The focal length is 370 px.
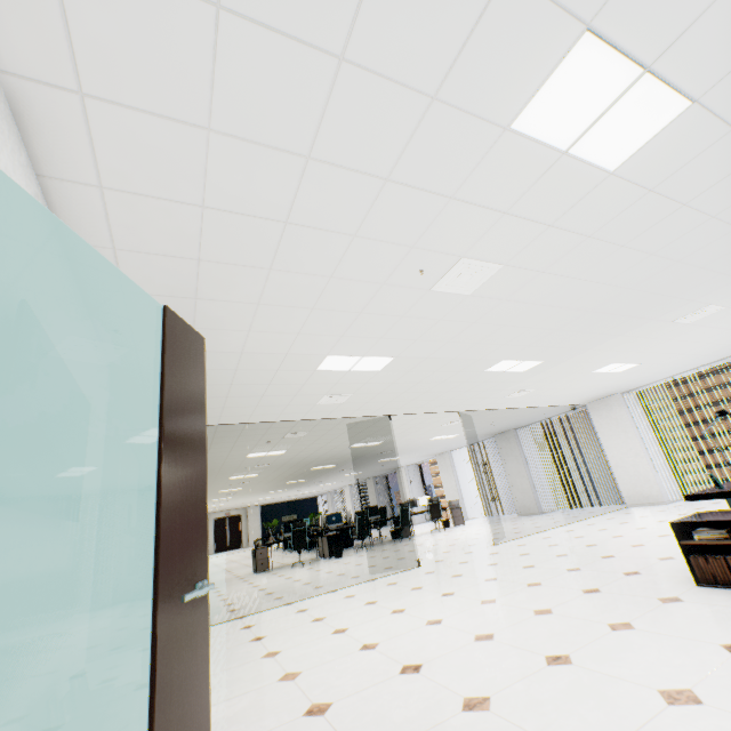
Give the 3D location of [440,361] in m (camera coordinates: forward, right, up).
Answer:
(5.42, 1.11, 0.06)

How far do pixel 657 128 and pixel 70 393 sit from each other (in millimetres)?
3884

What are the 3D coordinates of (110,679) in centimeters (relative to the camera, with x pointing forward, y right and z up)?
(384, -268, -329)

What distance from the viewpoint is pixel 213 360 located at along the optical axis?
13.5ft

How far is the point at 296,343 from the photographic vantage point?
406 cm

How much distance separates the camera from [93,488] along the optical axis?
3178 mm

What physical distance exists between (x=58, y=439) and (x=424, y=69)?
2643 mm

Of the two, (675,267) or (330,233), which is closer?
(330,233)

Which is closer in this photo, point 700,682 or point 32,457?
point 32,457

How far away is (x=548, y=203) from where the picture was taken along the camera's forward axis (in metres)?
2.67

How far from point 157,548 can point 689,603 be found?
4117 mm

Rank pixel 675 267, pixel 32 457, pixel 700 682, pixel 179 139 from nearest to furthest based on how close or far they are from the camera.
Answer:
pixel 32 457
pixel 179 139
pixel 700 682
pixel 675 267

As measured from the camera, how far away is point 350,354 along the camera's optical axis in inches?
181

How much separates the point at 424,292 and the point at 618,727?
3.09 meters

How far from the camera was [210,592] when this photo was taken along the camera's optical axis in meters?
8.66

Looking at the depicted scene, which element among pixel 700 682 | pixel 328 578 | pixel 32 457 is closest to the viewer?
pixel 32 457

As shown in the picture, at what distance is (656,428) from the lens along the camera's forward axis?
34.0ft

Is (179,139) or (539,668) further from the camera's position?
(539,668)

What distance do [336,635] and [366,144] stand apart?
14.8ft

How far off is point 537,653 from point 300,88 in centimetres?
385

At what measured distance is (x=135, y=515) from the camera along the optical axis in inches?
301

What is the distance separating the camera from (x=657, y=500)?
951 centimetres

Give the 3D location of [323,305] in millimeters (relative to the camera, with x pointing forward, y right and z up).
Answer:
(3434, -392, 563)
